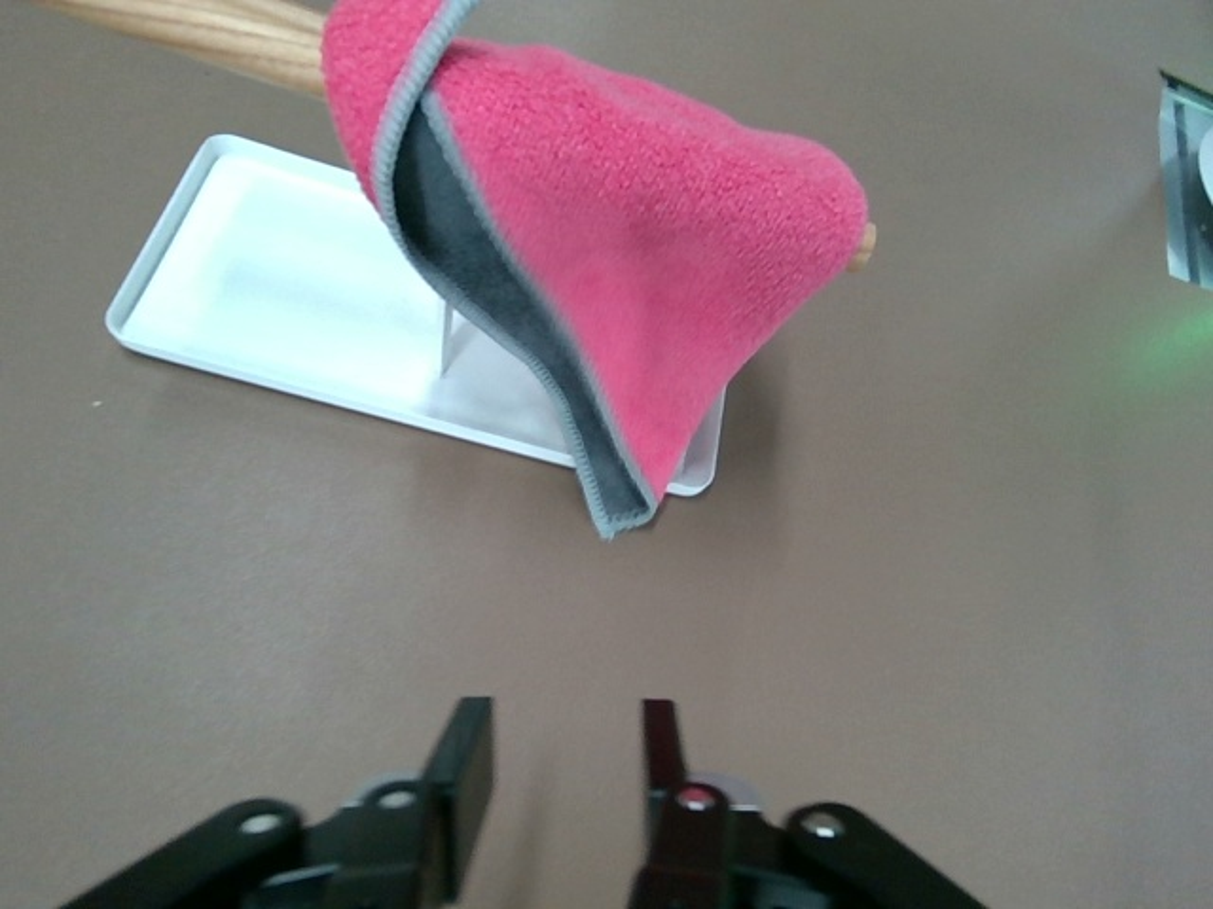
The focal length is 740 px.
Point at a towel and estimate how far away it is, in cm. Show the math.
Position in the image: (645, 211)
Edge pixels: (441, 296), (712, 108)
Size in pixels = √((712 − 441)² + (296 − 108)²) = 330 px
True size ≈ 9.3 cm
Distance from the camera = focal length × true size ÷ size in pixels = 740 × 9.3 ÷ 330 = 20.9 cm
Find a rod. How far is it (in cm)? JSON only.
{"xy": [211, 29], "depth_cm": 17.8}
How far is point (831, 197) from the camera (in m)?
0.20
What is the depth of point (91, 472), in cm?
25.6
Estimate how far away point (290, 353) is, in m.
0.29
